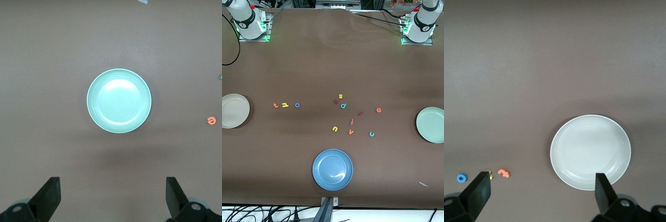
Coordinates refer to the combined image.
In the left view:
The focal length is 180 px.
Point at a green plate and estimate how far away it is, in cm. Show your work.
Location: (119, 100)
Edges: (86, 101), (151, 101)
Size in the image = 151 - 86 = 65 px
Actual size: about 19.8 cm
Distance from the camera = focal length * actual size / size in the image = 180 * 19.8 / 65 = 54.8 cm
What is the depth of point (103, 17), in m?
0.541
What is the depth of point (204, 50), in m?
0.545
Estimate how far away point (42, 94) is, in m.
0.576
